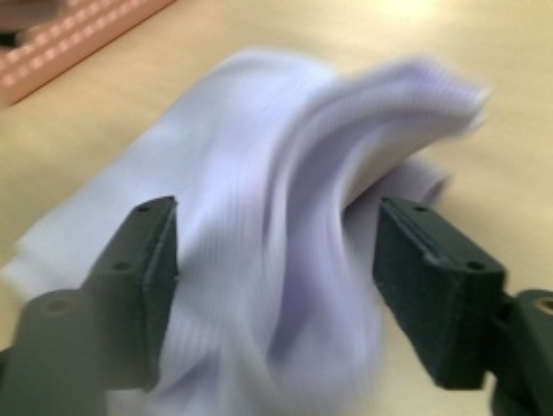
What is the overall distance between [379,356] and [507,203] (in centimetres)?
10.5

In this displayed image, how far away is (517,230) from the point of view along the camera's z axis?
210mm

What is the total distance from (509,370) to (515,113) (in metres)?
0.232

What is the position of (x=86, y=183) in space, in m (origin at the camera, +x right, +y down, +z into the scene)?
(-0.130, -0.017, 0.276)

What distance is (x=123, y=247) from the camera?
7.7 cm

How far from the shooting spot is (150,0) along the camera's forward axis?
431 mm

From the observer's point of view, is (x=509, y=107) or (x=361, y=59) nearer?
(x=509, y=107)

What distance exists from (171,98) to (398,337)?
245 millimetres

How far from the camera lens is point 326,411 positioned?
16.6 centimetres

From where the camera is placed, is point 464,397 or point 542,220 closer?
point 464,397

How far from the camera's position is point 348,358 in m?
0.165

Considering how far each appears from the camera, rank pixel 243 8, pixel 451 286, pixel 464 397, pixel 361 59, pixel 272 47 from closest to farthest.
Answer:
pixel 451 286 < pixel 464 397 < pixel 361 59 < pixel 272 47 < pixel 243 8

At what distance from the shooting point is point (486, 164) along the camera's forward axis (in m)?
0.239

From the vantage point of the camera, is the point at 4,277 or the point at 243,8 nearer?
the point at 4,277

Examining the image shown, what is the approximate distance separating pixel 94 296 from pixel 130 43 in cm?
40.1

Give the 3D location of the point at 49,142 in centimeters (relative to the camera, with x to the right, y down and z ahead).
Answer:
(-18.2, -5.2, 32.0)

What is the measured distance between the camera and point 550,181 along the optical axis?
0.226m

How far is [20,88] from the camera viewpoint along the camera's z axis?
36.6 cm

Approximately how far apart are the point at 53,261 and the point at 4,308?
0.037 m

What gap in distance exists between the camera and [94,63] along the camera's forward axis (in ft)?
1.293

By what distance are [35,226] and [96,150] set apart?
7.5 centimetres

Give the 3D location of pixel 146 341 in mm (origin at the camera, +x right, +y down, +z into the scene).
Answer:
(-22, 22, 69)

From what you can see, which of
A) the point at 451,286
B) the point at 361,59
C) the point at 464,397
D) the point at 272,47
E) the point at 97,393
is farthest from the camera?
the point at 272,47
